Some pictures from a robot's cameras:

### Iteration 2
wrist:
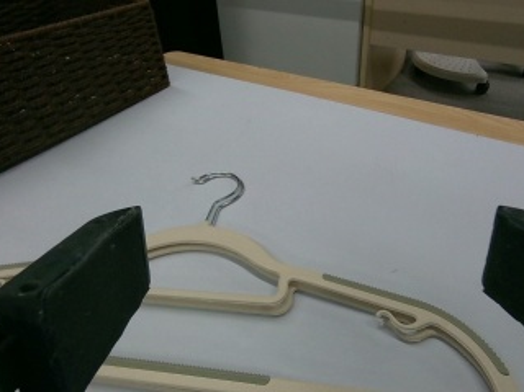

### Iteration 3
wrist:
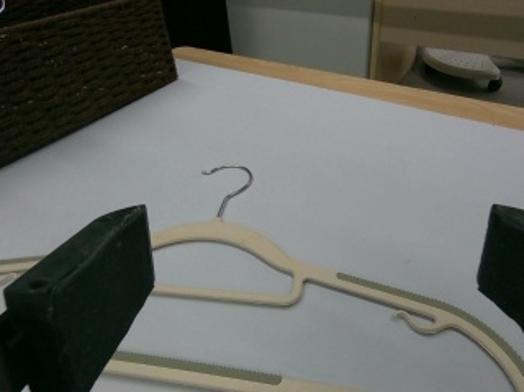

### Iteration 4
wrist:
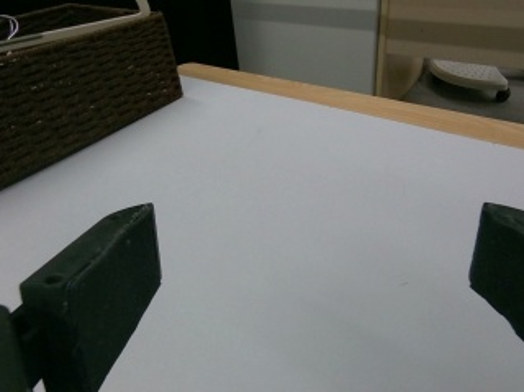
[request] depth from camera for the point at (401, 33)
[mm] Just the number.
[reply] 1345
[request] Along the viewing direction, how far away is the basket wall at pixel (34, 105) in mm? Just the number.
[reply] 404
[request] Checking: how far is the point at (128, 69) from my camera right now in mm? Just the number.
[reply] 472
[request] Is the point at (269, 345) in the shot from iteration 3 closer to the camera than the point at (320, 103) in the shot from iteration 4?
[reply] yes
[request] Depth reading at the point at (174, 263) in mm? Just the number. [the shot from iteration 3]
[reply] 270
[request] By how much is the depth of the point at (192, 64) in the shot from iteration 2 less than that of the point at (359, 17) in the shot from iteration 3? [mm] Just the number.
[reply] 731
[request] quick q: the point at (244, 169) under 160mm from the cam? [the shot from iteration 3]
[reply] no
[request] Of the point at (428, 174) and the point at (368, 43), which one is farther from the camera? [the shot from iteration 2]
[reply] point at (368, 43)
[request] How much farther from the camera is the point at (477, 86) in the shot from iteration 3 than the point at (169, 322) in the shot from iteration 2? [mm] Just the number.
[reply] 1423
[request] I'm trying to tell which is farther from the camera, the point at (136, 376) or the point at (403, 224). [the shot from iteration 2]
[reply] point at (403, 224)
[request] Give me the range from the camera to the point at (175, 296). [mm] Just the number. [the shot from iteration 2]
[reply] 254
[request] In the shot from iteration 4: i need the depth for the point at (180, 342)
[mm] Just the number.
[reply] 236
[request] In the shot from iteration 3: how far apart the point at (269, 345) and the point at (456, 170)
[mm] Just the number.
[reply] 229
